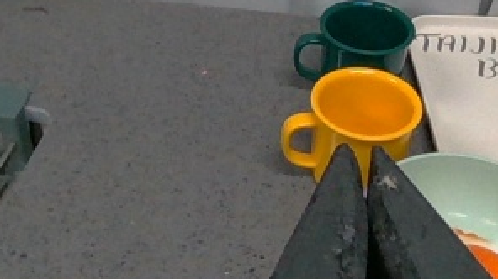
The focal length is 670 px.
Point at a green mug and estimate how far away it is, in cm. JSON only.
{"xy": [362, 31], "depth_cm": 56.8}
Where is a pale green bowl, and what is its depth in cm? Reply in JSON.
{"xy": [482, 195], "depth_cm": 43.4}
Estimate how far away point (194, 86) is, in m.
0.579
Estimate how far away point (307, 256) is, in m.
0.074
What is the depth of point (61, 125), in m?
0.530
